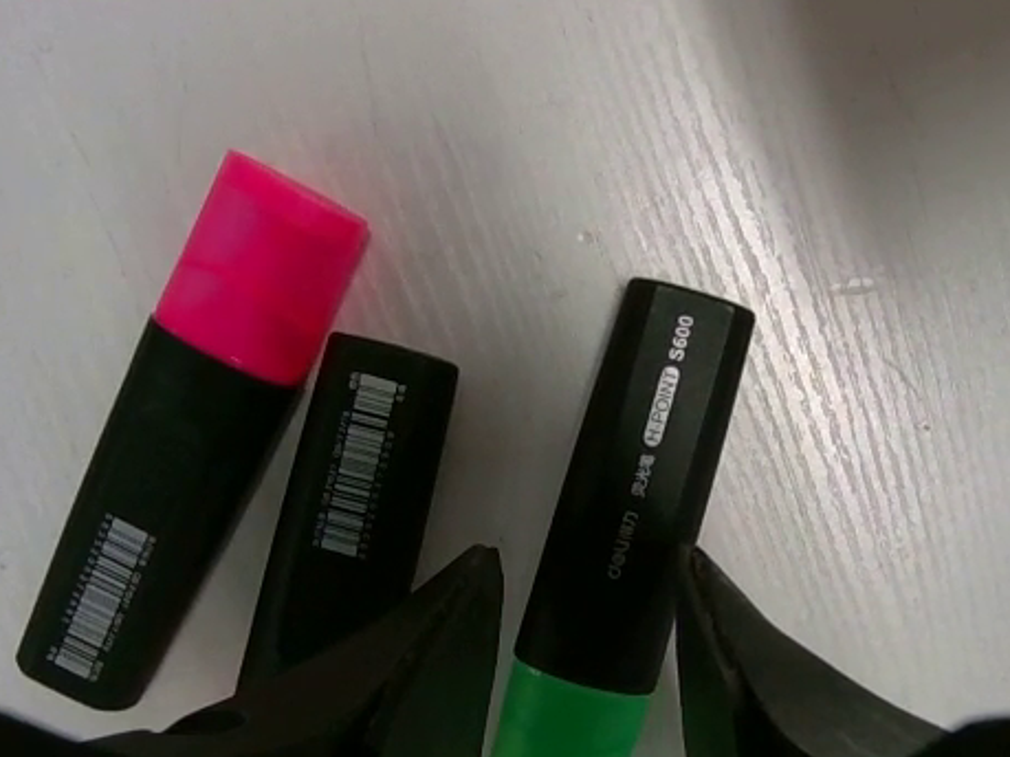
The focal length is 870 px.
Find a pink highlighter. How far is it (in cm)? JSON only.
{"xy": [234, 337], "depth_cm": 14.5}
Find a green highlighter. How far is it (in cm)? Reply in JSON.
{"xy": [595, 630], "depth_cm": 15.5}
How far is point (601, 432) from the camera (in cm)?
15.4
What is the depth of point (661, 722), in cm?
17.3
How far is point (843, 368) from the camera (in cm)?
16.3
